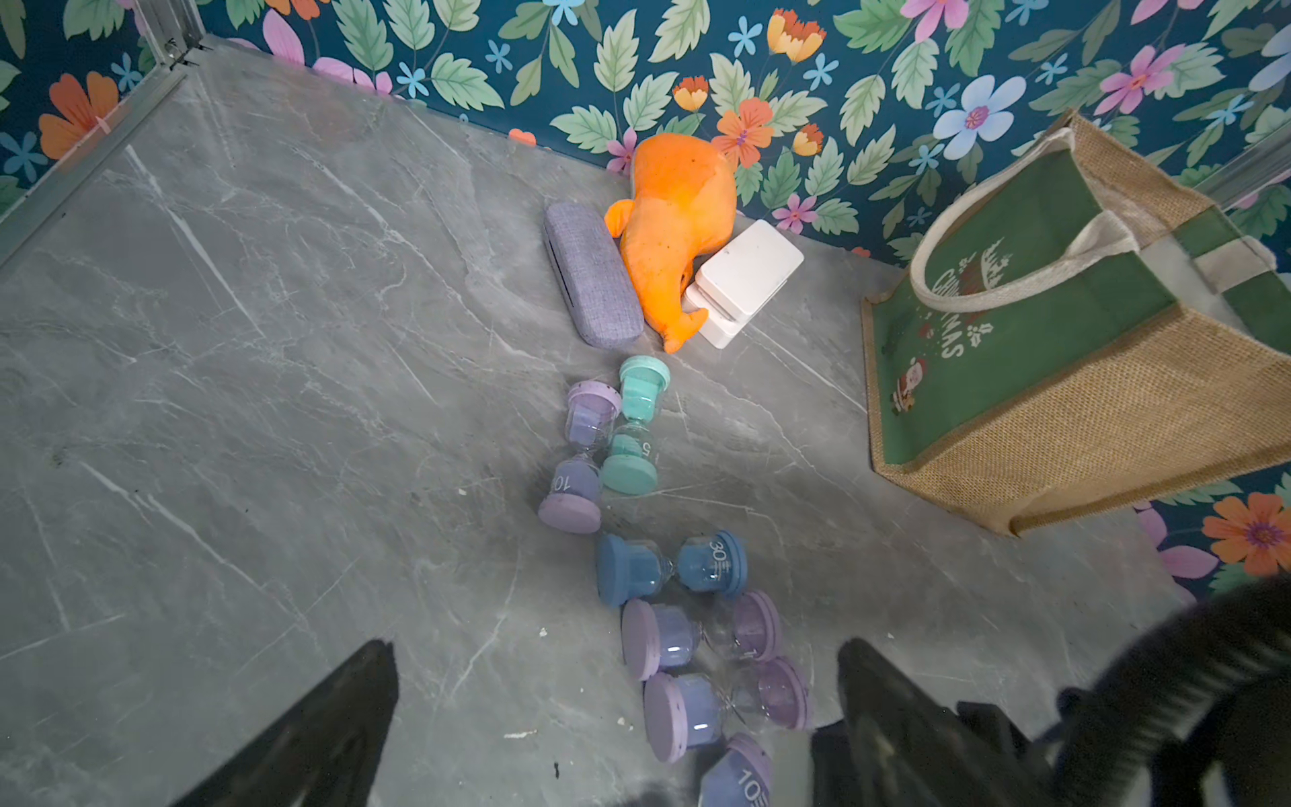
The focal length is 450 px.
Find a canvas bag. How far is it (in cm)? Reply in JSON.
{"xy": [1078, 340], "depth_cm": 31.3}
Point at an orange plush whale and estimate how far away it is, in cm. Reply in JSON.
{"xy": [674, 225], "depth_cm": 42.8}
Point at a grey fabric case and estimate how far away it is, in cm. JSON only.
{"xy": [585, 256], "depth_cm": 40.8}
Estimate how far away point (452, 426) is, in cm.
33.6
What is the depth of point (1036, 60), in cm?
47.2
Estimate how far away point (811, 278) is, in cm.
58.0
